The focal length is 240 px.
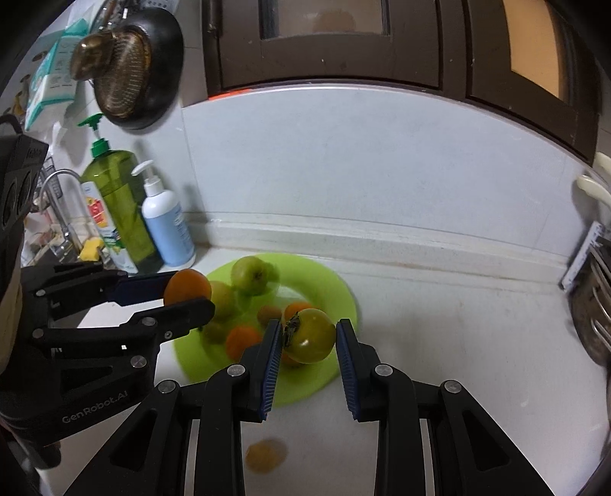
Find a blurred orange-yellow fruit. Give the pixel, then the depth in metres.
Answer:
(265, 456), 0.144 metres

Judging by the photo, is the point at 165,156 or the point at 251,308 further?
the point at 165,156

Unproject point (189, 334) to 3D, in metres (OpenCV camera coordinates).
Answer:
(-0.143, 0.087, 0.247)

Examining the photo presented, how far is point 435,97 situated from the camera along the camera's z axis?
203 mm

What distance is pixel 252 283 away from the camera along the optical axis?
0.936ft

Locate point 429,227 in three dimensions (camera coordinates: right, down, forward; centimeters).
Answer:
(17.7, -5.1, 31.1)

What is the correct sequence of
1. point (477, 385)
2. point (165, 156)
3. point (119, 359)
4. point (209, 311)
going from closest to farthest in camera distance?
point (119, 359) < point (209, 311) < point (477, 385) < point (165, 156)

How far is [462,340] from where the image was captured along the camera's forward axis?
0.778ft

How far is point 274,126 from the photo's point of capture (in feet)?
0.870

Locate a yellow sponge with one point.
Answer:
(90,250)

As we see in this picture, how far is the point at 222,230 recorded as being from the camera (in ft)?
1.247

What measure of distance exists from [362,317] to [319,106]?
264mm

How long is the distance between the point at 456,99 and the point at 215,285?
42.0 centimetres

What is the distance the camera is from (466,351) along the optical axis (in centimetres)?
22.6

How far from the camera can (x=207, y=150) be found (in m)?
0.301

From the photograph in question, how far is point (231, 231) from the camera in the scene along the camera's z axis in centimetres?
37.8

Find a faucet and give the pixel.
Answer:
(64, 228)

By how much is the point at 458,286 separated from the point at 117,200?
530mm

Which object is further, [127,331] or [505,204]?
[505,204]

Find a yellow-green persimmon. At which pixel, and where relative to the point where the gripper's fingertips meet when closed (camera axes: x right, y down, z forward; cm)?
(311,342), offset (0.0, 0.2, -1.9)

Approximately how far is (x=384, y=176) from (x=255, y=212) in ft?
0.664
